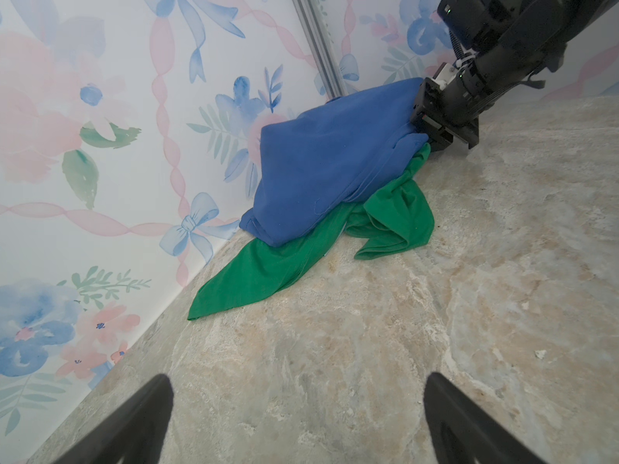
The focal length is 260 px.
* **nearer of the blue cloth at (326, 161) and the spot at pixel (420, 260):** spot at pixel (420, 260)
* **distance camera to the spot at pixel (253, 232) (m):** 0.519
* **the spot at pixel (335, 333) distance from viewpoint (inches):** 12.6
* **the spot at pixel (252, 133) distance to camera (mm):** 604
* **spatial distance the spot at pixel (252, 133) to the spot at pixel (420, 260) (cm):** 45.8
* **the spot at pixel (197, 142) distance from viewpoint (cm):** 53.0
